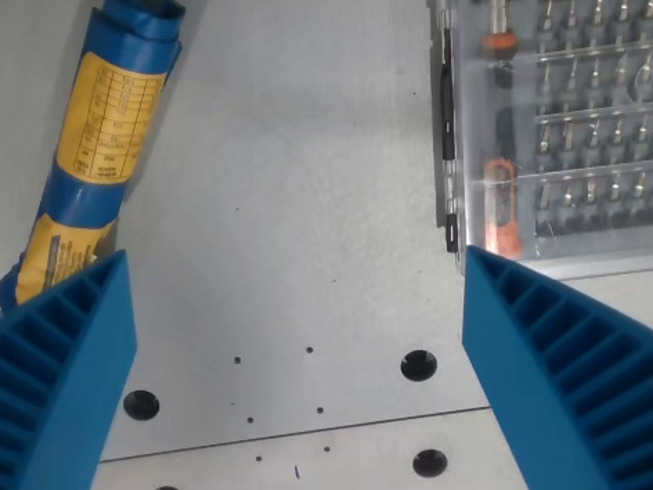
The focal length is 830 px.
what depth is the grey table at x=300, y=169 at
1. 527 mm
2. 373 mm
2
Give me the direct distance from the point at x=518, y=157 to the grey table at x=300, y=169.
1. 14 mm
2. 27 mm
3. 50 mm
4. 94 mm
4
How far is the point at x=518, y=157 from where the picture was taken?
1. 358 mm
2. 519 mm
1
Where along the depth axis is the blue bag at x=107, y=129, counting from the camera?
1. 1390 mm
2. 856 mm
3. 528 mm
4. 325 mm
4
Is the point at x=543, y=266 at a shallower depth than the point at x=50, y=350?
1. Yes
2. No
2
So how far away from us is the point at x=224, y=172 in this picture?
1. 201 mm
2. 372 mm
2
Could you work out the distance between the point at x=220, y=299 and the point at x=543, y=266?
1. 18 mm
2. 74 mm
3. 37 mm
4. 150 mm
4
